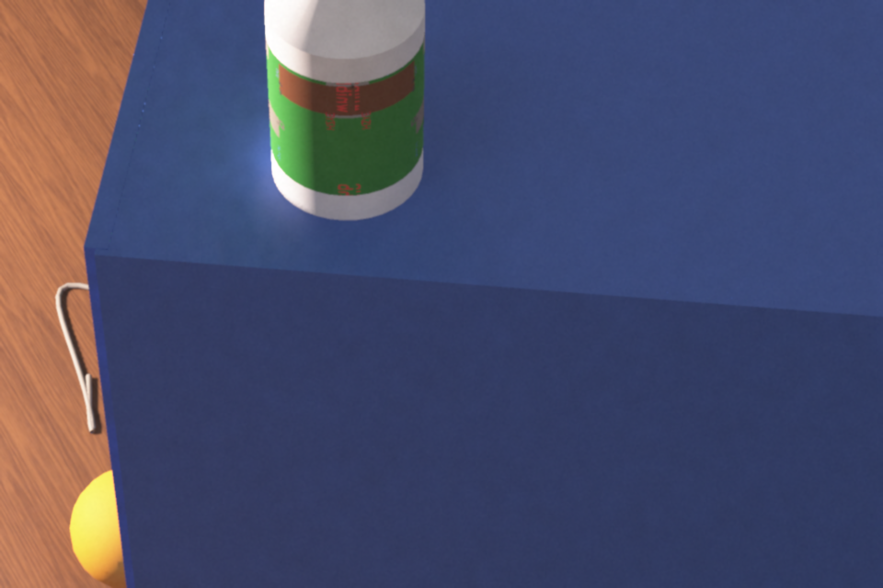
i need the depth for point column 855, row 189
[A] 0.515 m [B] 0.234 m [C] 1.130 m [D] 2.483 m

[C]

what depth is point column 121, row 341 at
[A] 4.748 m [B] 1.137 m [C] 2.323 m

[B]

Estimate how far point column 241, row 515 lies from point column 121, row 341 in the physical scene.
[A] 0.128 m [B] 0.225 m [C] 0.395 m

[A]

which is deeper point column 822, row 266 or point column 111, row 524
[A] point column 111, row 524 [B] point column 822, row 266

[A]

